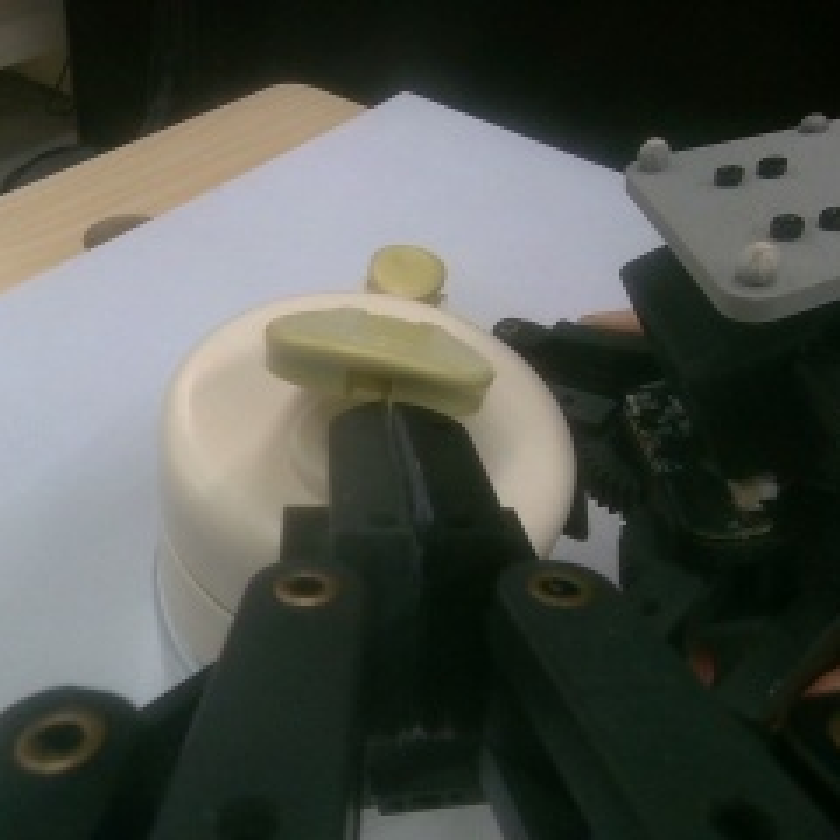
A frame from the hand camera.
the handle width across:
12 mm
lens-to-handle distance:
97 mm
the handle estimated length:
30 mm
